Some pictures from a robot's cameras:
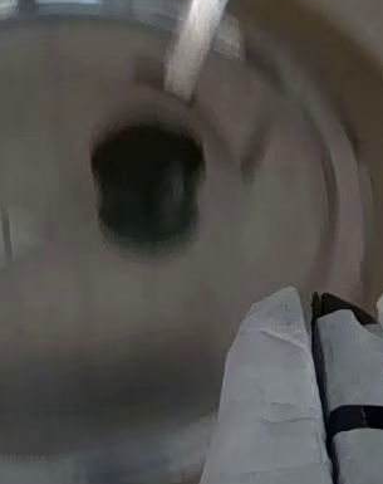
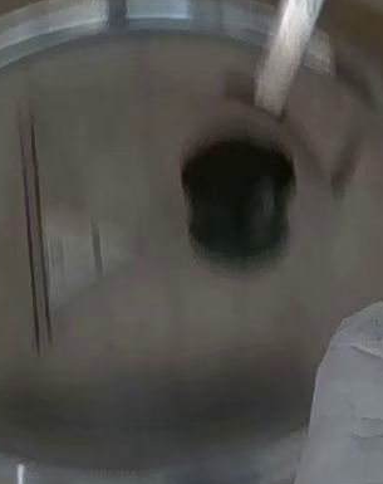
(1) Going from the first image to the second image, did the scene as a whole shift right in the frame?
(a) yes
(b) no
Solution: (a)
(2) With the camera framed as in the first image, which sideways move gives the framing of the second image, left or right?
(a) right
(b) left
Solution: (b)
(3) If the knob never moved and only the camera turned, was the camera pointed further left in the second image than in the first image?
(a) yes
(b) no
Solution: (a)
